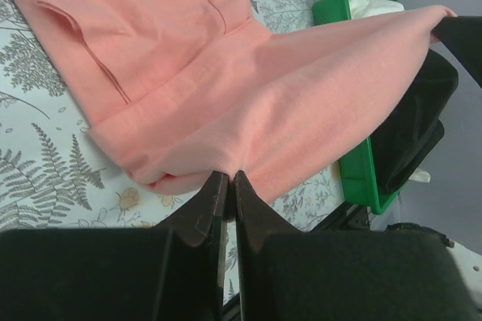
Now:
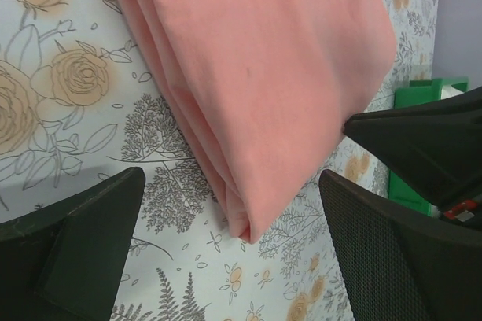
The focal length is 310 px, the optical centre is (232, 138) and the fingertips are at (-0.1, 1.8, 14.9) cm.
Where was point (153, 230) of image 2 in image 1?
[20, 88]
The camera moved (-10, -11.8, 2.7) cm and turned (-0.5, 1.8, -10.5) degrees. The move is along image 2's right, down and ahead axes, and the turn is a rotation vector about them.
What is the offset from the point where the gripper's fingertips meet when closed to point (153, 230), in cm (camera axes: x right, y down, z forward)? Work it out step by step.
Match in image 1: (20, 88)
Lens distortion: small
Without the rotation = (20, 88) rotated by (0.5, -1.8, 10.5) degrees = (18, 44)
Shift in y = 44 - 230 = -186 px
Pixels from centre = 44 - 138 = -94 px
Depth = (focal length × move down - pixels from centre × move ahead) / shift = (310 × (-11.8) - (-94) × 2.7) / (-186) = (-3658 - (-253.8)) / (-186) = -3404.2 / (-186) = 18.3 cm
Right of the camera = (x - centre x) × depth / focal length = (153 - 232) × 18.3 / 310 = -4.7 cm
Down from the camera = (y - centre y) × depth / focal length = (230 - 138) × 18.3 / 310 = 5.4 cm
Offset = (right, down, depth) - fingertips = (-4.7, 5.4, 18.3) - (-0.1, 1.8, 14.9) = (-4.6, 3.6, 3.4) cm
Between the fingers? no
